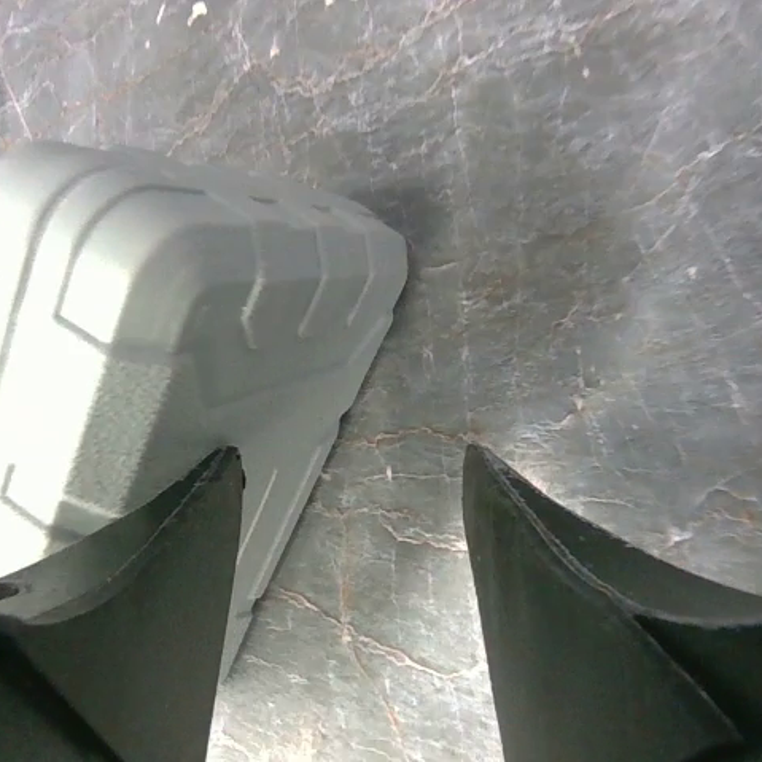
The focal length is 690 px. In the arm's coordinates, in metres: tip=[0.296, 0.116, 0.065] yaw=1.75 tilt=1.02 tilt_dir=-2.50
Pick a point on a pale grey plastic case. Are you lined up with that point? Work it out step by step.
Pale grey plastic case: at (166, 315)
Spot straight below the gripper: (474, 440)
Error right in the picture ~ 0.000 m
Error up in the picture ~ 0.028 m
Picture right, in the arm's axes = (cos(yaw), sin(yaw)) = (cos(1.75), sin(1.75)) = (-0.178, 0.984)
Picture up, in the arm's axes = (-sin(yaw), cos(yaw)) = (-0.984, -0.178)
Move = error right * picture right + error up * picture up = 0.000 * (-0.178, 0.984) + 0.028 * (-0.984, -0.178) = (-0.028, -0.005) m
Goal = tip + move = (0.296, 0.116) + (-0.028, -0.005) = (0.268, 0.111) m
Distance to move = sqrt((-0.028)**2 + (-0.005)**2) = 0.028 m
Lined up (within 0.02 m)? 0.028 >= 0.02, so no
